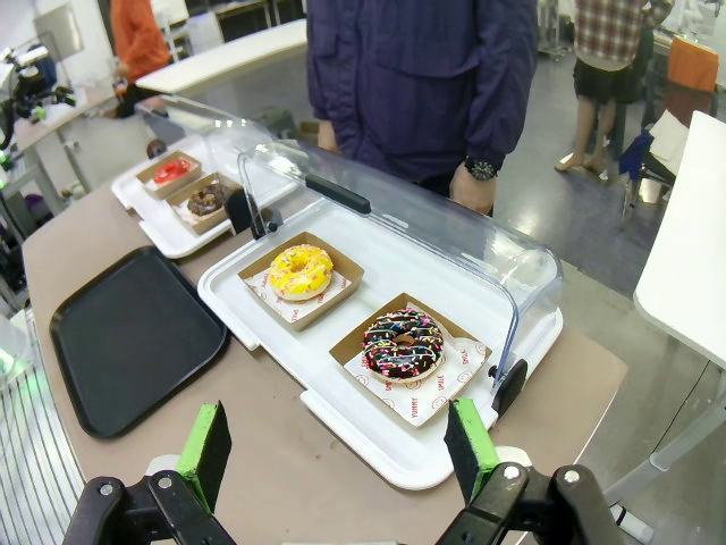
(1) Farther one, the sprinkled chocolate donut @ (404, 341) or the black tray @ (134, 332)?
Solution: The black tray.
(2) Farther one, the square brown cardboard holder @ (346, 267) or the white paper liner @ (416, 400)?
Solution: The square brown cardboard holder.
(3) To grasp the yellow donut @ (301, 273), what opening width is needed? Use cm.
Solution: 8.9 centimeters.
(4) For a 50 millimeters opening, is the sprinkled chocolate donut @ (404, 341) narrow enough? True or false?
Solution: False.
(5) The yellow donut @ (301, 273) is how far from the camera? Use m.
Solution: 0.564 meters.
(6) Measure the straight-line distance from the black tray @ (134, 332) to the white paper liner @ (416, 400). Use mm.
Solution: 438 millimeters.
